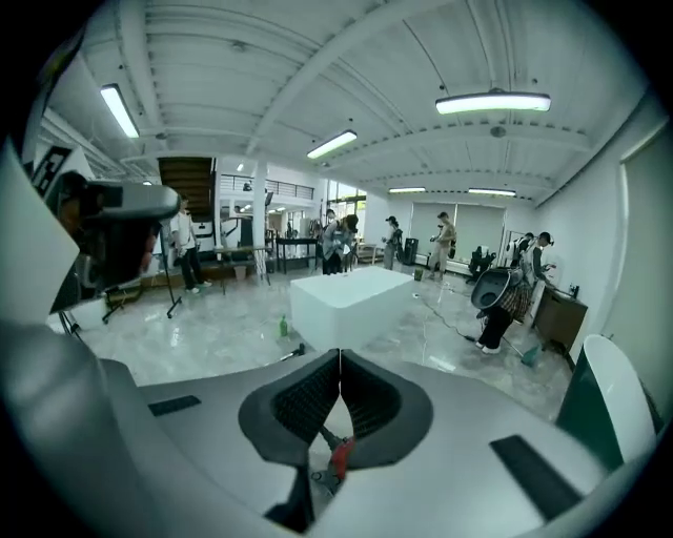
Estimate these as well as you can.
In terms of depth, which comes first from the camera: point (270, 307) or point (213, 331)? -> point (213, 331)
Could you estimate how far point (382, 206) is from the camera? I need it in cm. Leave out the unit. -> 524
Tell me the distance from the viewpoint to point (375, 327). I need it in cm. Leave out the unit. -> 161
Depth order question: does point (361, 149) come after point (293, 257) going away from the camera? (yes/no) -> No.
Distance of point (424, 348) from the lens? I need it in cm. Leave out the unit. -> 153
